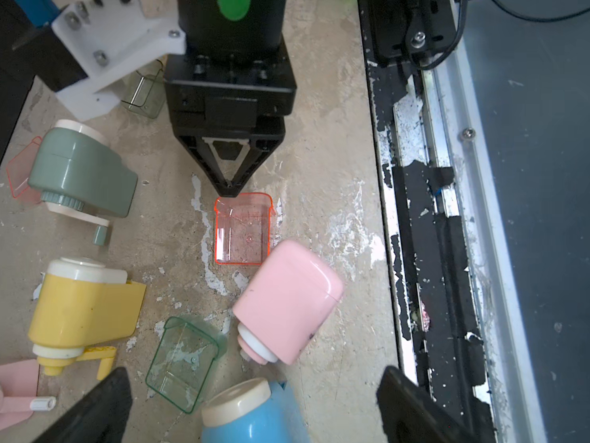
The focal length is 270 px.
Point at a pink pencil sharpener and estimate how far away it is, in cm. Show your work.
Position in the image: (288, 301)
Edges: (245, 358), (319, 257)
Size in the image = sqrt((319 - 245)^2 + (358 - 257)^2) = 125 px
True size ≈ 8.0 cm
Distance = focal length * true size / size in the image = 270 * 8.0 / 125 = 17.3 cm
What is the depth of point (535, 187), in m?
0.218
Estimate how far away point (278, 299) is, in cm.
17.3
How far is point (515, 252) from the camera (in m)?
0.213
